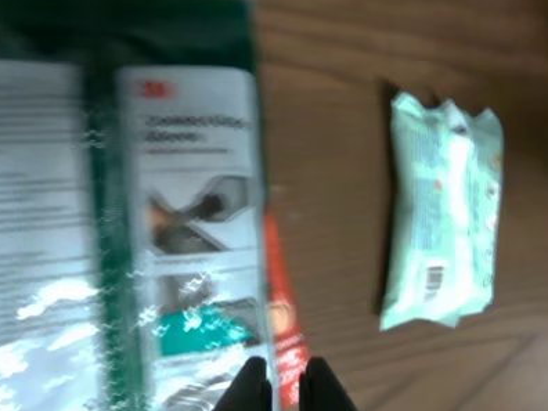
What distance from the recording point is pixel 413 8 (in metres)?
0.278

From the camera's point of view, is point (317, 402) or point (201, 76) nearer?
point (317, 402)

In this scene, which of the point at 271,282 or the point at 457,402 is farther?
the point at 457,402

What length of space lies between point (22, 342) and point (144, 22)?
5.91 inches

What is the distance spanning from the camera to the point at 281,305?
0.232m

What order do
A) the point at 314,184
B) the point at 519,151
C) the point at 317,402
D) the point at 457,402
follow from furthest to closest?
1. the point at 519,151
2. the point at 457,402
3. the point at 314,184
4. the point at 317,402

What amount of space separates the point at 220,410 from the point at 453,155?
229 mm

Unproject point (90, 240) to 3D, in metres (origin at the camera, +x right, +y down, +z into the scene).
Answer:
(-0.079, 0.015, 0.196)

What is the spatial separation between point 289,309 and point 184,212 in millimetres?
78

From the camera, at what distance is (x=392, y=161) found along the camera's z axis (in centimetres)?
27.2

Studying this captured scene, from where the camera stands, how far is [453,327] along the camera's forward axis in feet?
0.951

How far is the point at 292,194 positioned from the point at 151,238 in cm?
8.2

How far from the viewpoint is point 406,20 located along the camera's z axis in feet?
0.905

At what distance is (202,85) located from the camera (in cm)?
21.2

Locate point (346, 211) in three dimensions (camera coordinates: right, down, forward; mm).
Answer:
(42, 3, 260)

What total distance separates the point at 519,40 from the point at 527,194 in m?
0.108

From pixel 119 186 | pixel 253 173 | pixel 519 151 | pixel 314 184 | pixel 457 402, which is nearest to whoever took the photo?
pixel 119 186

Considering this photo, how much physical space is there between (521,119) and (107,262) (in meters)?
0.286

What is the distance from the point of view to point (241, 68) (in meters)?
0.221

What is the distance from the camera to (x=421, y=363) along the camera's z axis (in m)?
0.280

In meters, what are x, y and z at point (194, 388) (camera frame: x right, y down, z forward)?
(-0.037, 0.086, 0.209)

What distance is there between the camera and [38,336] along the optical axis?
191 millimetres
